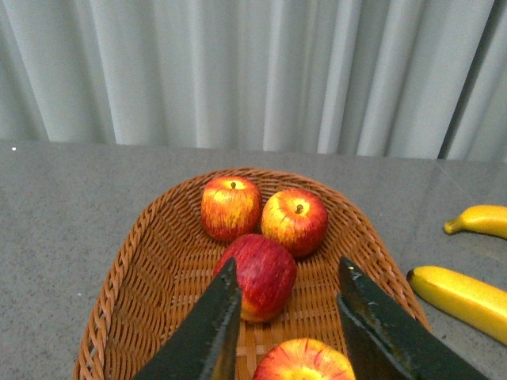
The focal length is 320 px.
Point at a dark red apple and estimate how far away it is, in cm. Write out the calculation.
Pixel: (261, 275)
Edge pixels: (237, 239), (281, 309)
Size in pixels = sqrt((281 - 237)^2 + (309 - 239)^2) = 83 px
True size ≈ 6.8 cm
Depth = focal length * true size / size in pixels = 320 * 6.8 / 83 = 26.2 cm
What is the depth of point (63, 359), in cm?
25.9
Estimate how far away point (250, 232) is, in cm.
35.2
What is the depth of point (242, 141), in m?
0.656
